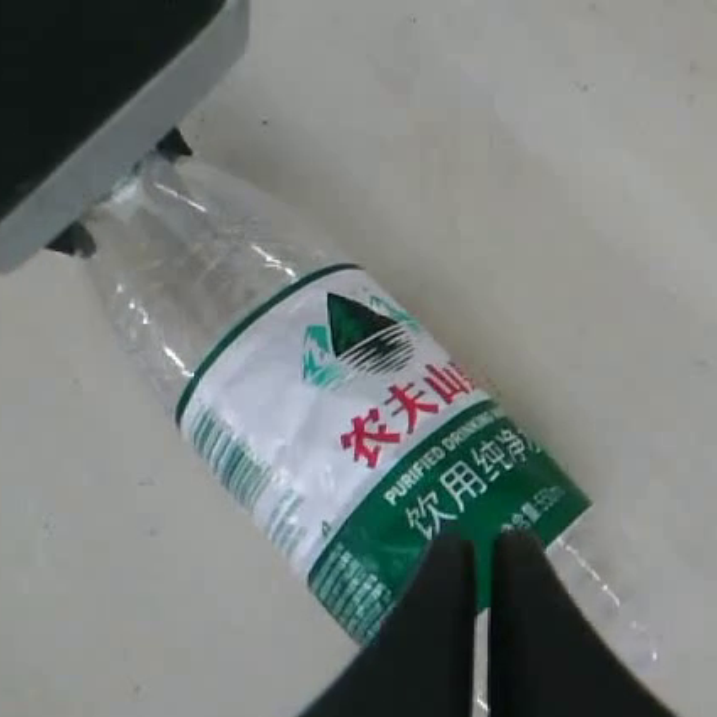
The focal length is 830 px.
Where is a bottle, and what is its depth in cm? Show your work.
Location: (336, 420)
Endpoints: (268, 537), (452, 359)
Span in the image = √((452 - 268)² + (537 - 359)²) = 256 px
Physical span ≈ 6.6 cm
Depth = focal length × physical span / span in the image = 830 × 6.6 / 256 = 21.4 cm
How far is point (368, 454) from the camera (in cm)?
20.0
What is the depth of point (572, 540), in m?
0.243
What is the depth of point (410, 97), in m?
0.268
